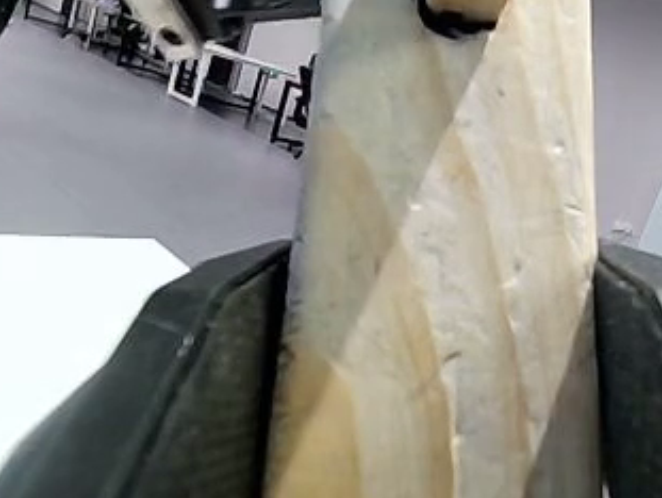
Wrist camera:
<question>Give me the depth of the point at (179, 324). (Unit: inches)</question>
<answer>About 2.8in.</answer>
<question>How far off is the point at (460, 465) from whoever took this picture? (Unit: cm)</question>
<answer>I'd estimate 7.8cm.</answer>
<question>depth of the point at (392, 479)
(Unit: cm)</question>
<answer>Roughly 7.8cm from the viewpoint.</answer>
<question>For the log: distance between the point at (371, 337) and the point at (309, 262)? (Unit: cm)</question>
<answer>Looks like 1.2cm.</answer>
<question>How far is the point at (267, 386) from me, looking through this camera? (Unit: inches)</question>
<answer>3.3in.</answer>
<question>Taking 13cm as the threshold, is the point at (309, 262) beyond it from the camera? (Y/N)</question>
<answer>N</answer>
